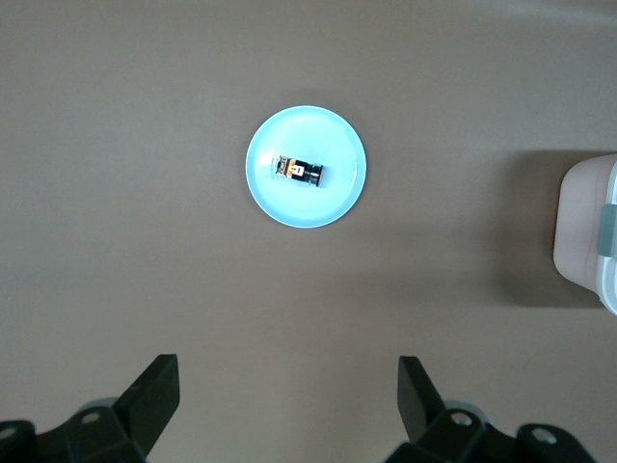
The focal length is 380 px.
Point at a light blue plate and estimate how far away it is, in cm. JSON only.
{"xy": [333, 203], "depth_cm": 59.3}
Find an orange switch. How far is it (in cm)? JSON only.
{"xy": [300, 173], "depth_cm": 55.7}
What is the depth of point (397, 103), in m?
0.579
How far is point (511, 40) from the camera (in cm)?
56.4
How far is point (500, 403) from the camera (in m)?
0.645
